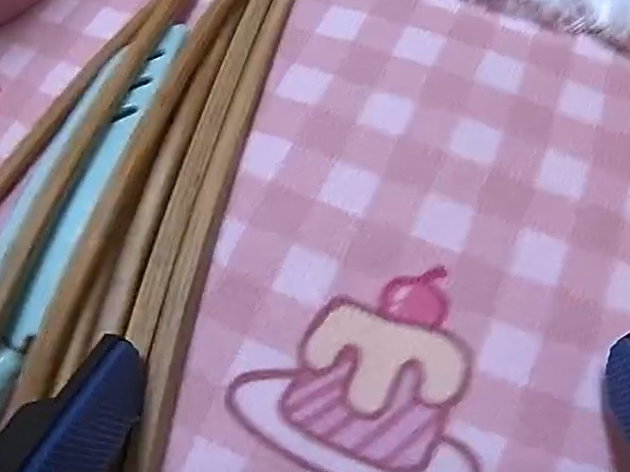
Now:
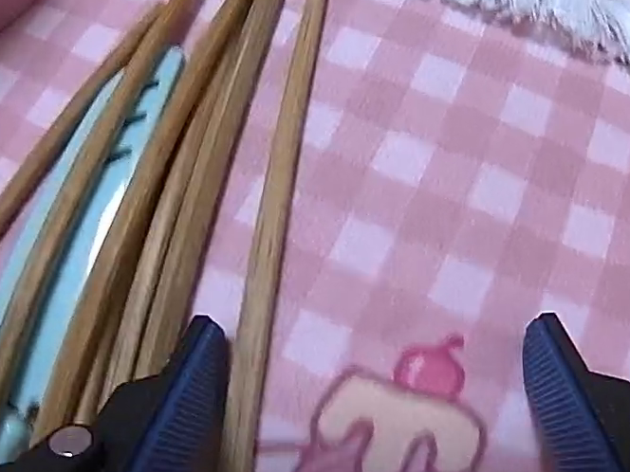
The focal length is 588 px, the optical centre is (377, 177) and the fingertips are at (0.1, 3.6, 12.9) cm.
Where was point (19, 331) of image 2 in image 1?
[19, 271]
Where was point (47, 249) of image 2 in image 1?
[51, 198]
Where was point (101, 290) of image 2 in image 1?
[98, 234]
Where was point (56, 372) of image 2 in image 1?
[51, 308]
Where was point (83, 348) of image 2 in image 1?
[77, 286]
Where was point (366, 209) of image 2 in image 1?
[352, 157]
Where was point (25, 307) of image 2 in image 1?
[26, 249]
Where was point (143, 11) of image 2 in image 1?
out of view
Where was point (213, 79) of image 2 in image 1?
[211, 49]
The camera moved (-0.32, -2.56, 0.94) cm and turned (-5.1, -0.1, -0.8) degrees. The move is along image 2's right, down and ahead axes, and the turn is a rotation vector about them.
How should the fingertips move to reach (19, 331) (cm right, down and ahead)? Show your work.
In image 1: (19, 271)
Lens distortion: too large to triangulate
Depth ≈ 11.4 cm
Right of the camera ≈ -8.3 cm
Down from the camera ≈ 3.6 cm
From the fingertips = (right, down, depth) - fingertips = (-8.3, 3.6, 11.4) - (0.1, 3.6, 12.9) = (-8.4, 0.0, -1.5) cm
Would closing now pinch that exact spot? no
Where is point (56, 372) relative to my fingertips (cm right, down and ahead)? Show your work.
In image 1: (51, 308)
Lens distortion: too large to triangulate
Depth ≈ 11.0 cm
Right of the camera ≈ -7.1 cm
Down from the camera ≈ 4.3 cm
From the fingertips = (right, down, depth) - fingertips = (-7.1, 4.3, 11.0) - (0.1, 3.6, 12.9) = (-7.2, 0.7, -1.9) cm
Would closing now pinch that exact spot? no
